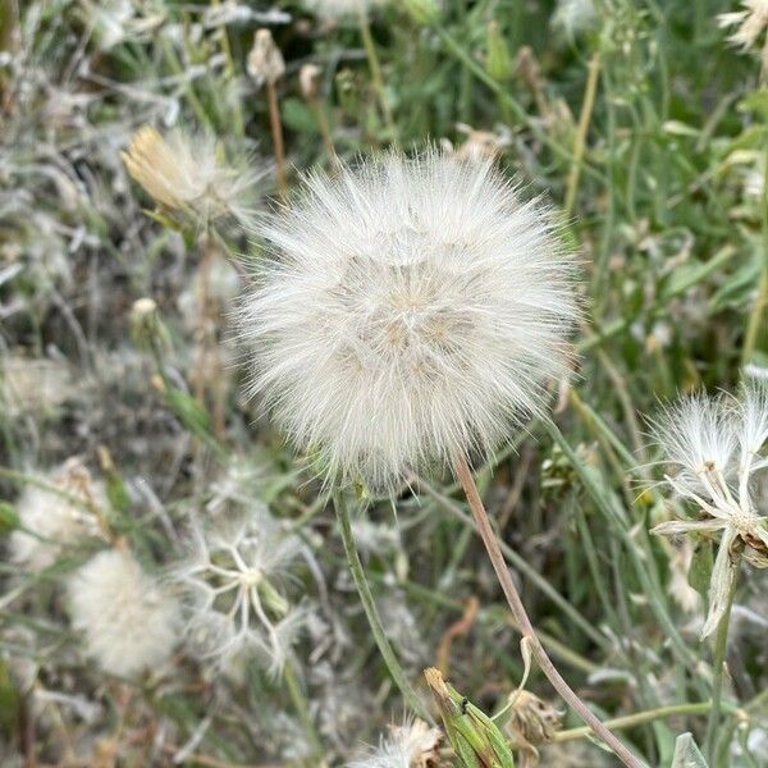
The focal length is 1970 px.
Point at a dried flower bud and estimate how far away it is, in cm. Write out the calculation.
Pixel: (265, 59)
Edge pixels: (263, 30), (268, 83)
Span in pixels = sqrt((268 - 263)**2 + (83 - 30)**2) = 53 px
True span ~ 1.1 cm
Distance from the camera = focal length * true span / span in pixels = 1970 * 1.1 / 53 = 40.9 cm
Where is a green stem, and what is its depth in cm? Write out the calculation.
Pixel: (630, 547)
Edge pixels: (548, 419), (696, 672)
Span in pixels = sqrt((696 - 548)**2 + (672 - 419)**2) = 293 px
True span ~ 4.8 cm
Distance from the camera = focal length * true span / span in pixels = 1970 * 4.8 / 293 = 32.3 cm
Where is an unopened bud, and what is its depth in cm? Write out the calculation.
Pixel: (498, 54)
Edge pixels: (493, 21), (502, 80)
Span in pixels = sqrt((502 - 493)**2 + (80 - 21)**2) = 60 px
True span ~ 1.2 cm
Distance from the camera = focal length * true span / span in pixels = 1970 * 1.2 / 60 = 39.4 cm
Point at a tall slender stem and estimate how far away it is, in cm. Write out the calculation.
Pixel: (374, 611)
Edge pixels: (333, 493), (428, 721)
Span in pixels = sqrt((428 - 333)**2 + (721 - 493)**2) = 247 px
True span ~ 3.6 cm
Distance from the camera = focal length * true span / span in pixels = 1970 * 3.6 / 247 = 28.7 cm
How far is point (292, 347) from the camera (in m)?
0.287
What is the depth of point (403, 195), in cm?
29.6
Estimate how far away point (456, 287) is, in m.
0.285
